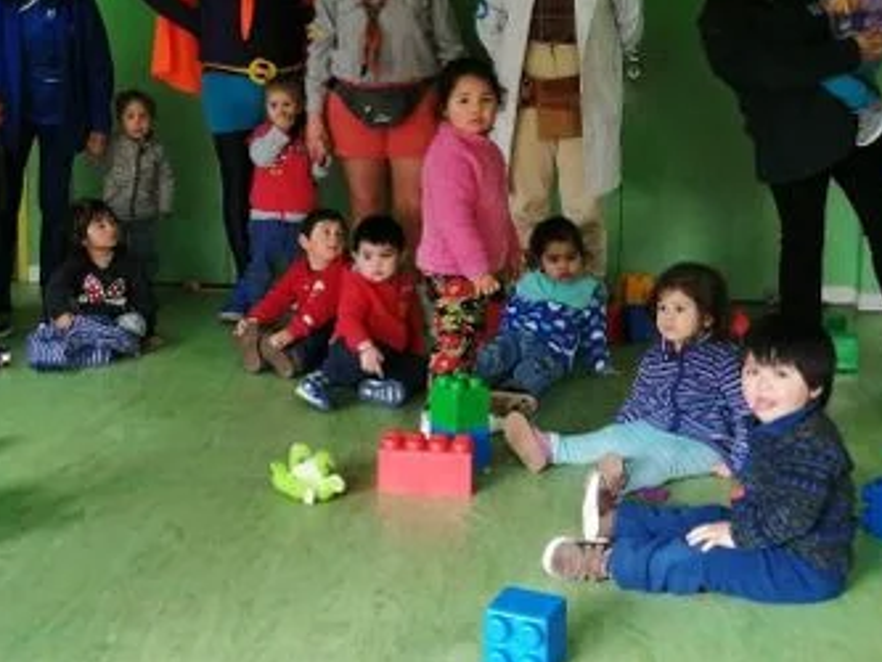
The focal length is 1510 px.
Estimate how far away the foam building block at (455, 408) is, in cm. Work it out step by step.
Opposite edges: (427, 404), (490, 404)
Real span ≈ 16.4 cm
Span in pixels = 490 − 427 = 63 px
Depth = focal length × real span ÷ span in pixels = 1510 × 16.4 ÷ 63 = 393.1 cm
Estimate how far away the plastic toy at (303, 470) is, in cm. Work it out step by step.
Opposite edges: (270, 480), (346, 480)
Real span ≈ 18.4 cm
Span in pixels = 346 − 270 = 76 px
Depth = focal length × real span ÷ span in pixels = 1510 × 18.4 ÷ 76 = 365.6 cm
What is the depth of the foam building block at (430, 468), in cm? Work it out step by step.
Opposite edges: (375, 464), (474, 464)
Real span ≈ 24.2 cm
Span in pixels = 474 − 375 = 99 px
Depth = focal length × real span ÷ span in pixels = 1510 × 24.2 ÷ 99 = 369.1 cm
